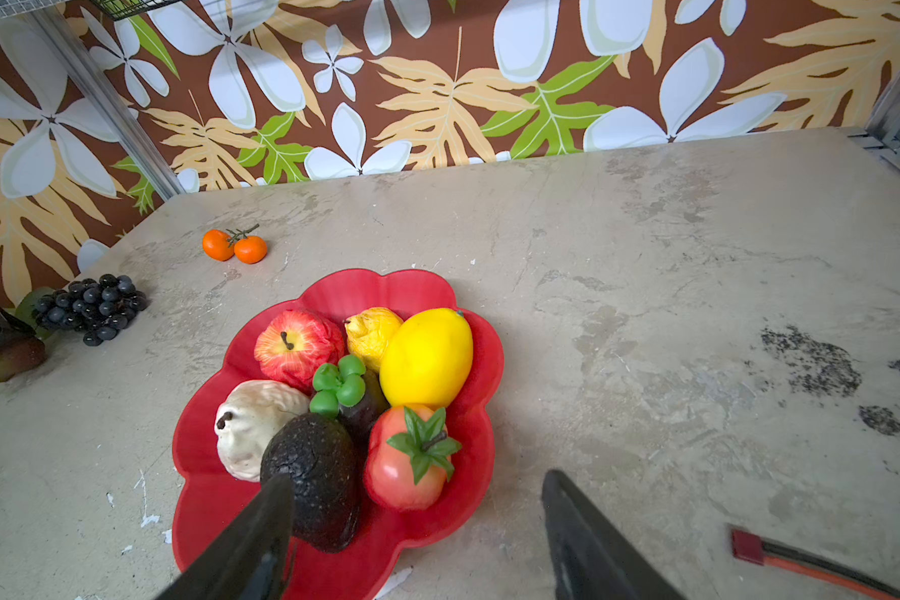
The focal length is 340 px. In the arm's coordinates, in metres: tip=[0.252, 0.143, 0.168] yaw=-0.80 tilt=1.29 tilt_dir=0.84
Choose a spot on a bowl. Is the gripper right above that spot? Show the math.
Bowl: pixel (350, 574)
Where the gripper would land: (474, 593)
Gap right in the picture ~ -0.067 m
Gap up in the picture ~ 0.006 m
Picture right, in the arm's axes = (cos(yaw), sin(yaw)) = (cos(-0.80), sin(-0.80)) = (0.697, -0.717)
Picture up, in the arm's axes = (-sin(yaw), cos(yaw)) = (0.717, 0.697)
Move = gap right * picture right + gap up * picture up = -0.067 * (0.697, -0.717) + 0.006 * (0.717, 0.697) = (-0.042, 0.052) m
Target = tip + move = (0.252, 0.143) + (-0.042, 0.052) = (0.210, 0.195) m
Length of the move = sqrt((-0.042)**2 + 0.052**2) = 0.067 m
Lined up (within 0.02 m)? 0.067 >= 0.02, so no
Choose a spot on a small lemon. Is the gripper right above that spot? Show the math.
Small lemon: pixel (427, 359)
Where the gripper would land: (474, 593)
Gap right in the picture ~ -0.010 m
Gap up in the picture ~ 0.110 m
Picture right, in the arm's axes = (cos(yaw), sin(yaw)) = (cos(-0.80), sin(-0.80)) = (0.697, -0.717)
Picture up, in the arm's axes = (-sin(yaw), cos(yaw)) = (0.717, 0.697)
Move = gap right * picture right + gap up * picture up = -0.010 * (0.697, -0.717) + 0.110 * (0.717, 0.697) = (0.072, 0.084) m
Target = tip + move = (0.252, 0.143) + (0.072, 0.084) = (0.324, 0.227) m
Length of the move = sqrt(0.072**2 + 0.084**2) = 0.111 m
Lined up (within 0.02 m)? 0.111 >= 0.02, so no
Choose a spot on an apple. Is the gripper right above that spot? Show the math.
Apple: pixel (299, 342)
Where the gripper would land: (474, 593)
Gap right in the picture ~ -0.114 m
Gap up in the picture ~ 0.143 m
Picture right, in the arm's axes = (cos(yaw), sin(yaw)) = (cos(-0.80), sin(-0.80)) = (0.697, -0.717)
Picture up, in the arm's axes = (-sin(yaw), cos(yaw)) = (0.717, 0.697)
Move = gap right * picture right + gap up * picture up = -0.114 * (0.697, -0.717) + 0.143 * (0.717, 0.697) = (0.023, 0.181) m
Target = tip + move = (0.252, 0.143) + (0.023, 0.181) = (0.275, 0.324) m
Length of the move = sqrt(0.023**2 + 0.181**2) = 0.182 m
Lined up (within 0.02 m)? 0.182 >= 0.02, so no
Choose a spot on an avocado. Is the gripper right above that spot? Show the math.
Avocado: pixel (310, 452)
Where the gripper would land: (474, 593)
Gap right in the picture ~ -0.079 m
Gap up in the picture ~ 0.052 m
Picture right, in the arm's axes = (cos(yaw), sin(yaw)) = (cos(-0.80), sin(-0.80)) = (0.697, -0.717)
Picture up, in the arm's axes = (-sin(yaw), cos(yaw)) = (0.717, 0.697)
Move = gap right * picture right + gap up * picture up = -0.079 * (0.697, -0.717) + 0.052 * (0.717, 0.697) = (-0.018, 0.093) m
Target = tip + move = (0.252, 0.143) + (-0.018, 0.093) = (0.234, 0.236) m
Length of the move = sqrt((-0.018)**2 + 0.093**2) = 0.095 m
Lined up (within 0.02 m)? 0.095 >= 0.02, so no
